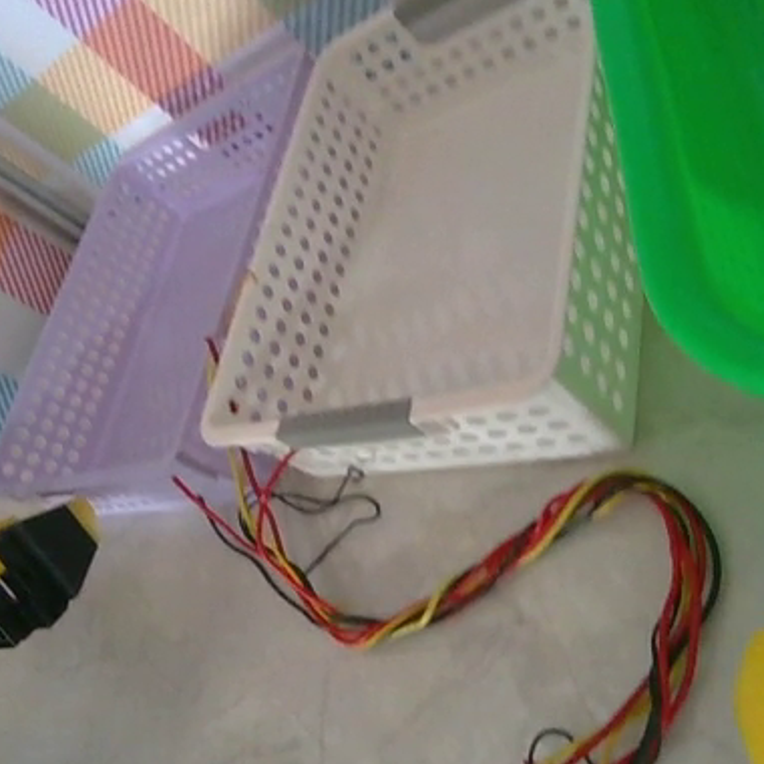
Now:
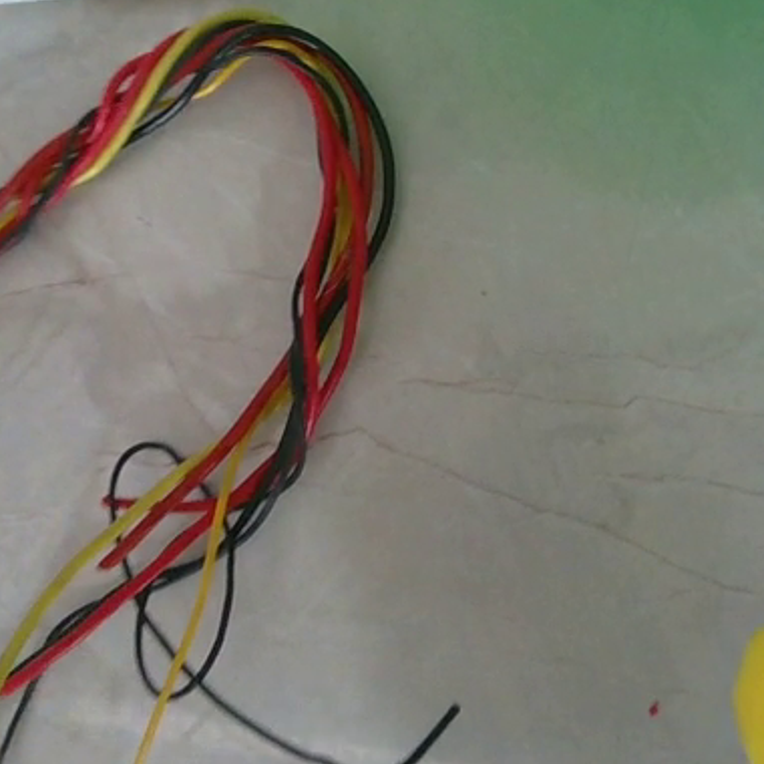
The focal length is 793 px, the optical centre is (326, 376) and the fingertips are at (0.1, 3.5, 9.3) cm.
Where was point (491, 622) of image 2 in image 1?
out of view
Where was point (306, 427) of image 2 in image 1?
[661, 727]
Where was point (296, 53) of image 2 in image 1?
[656, 492]
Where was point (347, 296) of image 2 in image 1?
[688, 639]
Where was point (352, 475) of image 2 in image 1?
out of view
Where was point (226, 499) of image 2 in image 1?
out of view
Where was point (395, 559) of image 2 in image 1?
out of view
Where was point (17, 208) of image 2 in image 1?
[485, 575]
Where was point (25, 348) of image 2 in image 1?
[481, 663]
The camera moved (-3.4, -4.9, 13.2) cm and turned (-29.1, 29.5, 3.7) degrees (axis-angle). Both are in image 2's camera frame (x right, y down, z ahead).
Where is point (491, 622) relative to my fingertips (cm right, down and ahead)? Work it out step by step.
Match in image 1: out of view, so can't triangulate
Estimated depth ~ 17.8 cm
Right of the camera = (x - centre x) * depth / focal length = (491 - 326) * 17.8 / 793 = 3.7 cm
Down from the camera = (y - centre y) * depth / focal length = (622 - 376) * 17.8 / 793 = 5.5 cm
From the fingertips = (right, down, depth) - fingertips = (3.7, 5.5, 17.8) - (0.1, 3.5, 9.3) = (3.6, 2.0, 8.5) cm
Would closing now pinch that exact spot? no
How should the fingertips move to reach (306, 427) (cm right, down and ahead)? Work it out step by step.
Match in image 1: (661, 727)
Lens distortion: small
With the camera's turn undone = (661, 727) rotated by (29.1, -29.5, -3.7) degrees = (225, 280)
Shift in y = 280 - 427 = -147 px
Pixels from centre = 280 - 376 = -96 px
Depth = (focal length * move down - pixels from centre * move ahead) / shift = (793 * (-4.9) - (-96) * 13.2) / (-147) = (-3885.7 - (-1267.2)) / (-147) = -2618.5 / (-147) = 17.8 cm
Right of the camera = (x - centre x) * depth / focal length = (306 - 326) * 17.8 / 793 = -0.4 cm
Down from the camera = (y - centre y) * depth / focal length = (427 - 376) * 17.8 / 793 = 1.1 cm
From the fingertips = (right, down, depth) - fingertips = (-0.4, 1.1, 17.8) - (0.1, 3.5, 9.3) = (-0.5, -2.4, 8.5) cm
Would closing now pinch that exact spot? no
